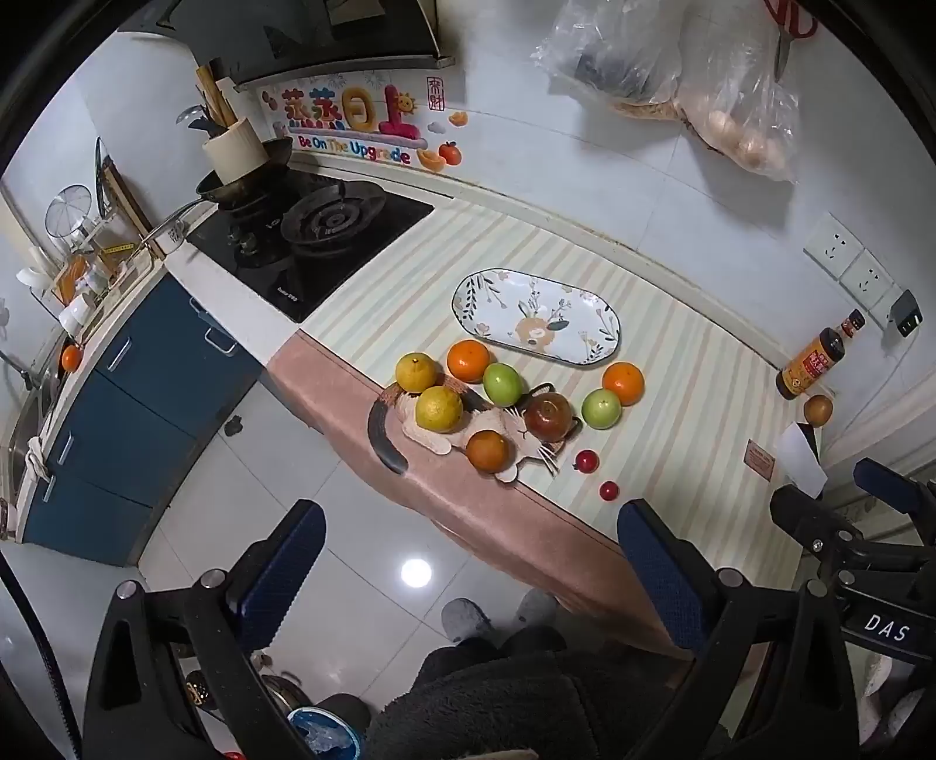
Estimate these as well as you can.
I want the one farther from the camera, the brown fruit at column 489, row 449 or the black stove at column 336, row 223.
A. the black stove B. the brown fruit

A

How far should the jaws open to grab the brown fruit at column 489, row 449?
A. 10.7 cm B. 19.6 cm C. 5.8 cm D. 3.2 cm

C

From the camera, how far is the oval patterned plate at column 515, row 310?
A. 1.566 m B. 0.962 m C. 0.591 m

C

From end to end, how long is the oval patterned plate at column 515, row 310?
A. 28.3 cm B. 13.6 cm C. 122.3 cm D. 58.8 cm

A

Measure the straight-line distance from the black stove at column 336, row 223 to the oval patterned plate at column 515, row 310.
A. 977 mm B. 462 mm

B

